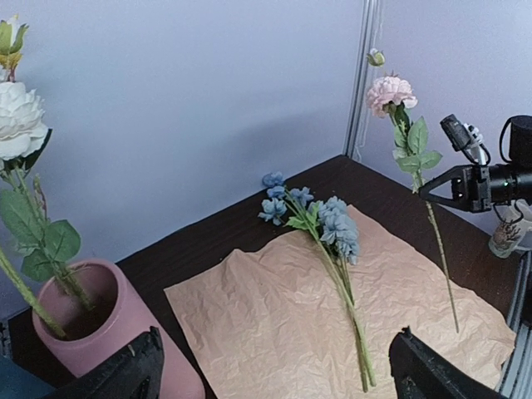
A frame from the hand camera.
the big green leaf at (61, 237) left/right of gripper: left
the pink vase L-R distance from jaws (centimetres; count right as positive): -10.8
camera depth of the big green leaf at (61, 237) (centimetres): 17.0
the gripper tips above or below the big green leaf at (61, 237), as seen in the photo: below
